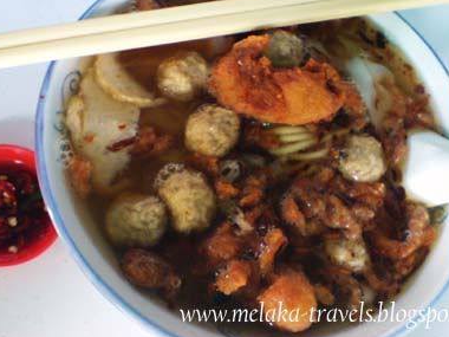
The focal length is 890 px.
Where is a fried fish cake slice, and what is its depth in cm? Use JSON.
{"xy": [275, 86], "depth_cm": 37.3}
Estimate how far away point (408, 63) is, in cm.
39.8
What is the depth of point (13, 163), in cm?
39.1
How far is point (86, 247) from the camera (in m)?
0.34
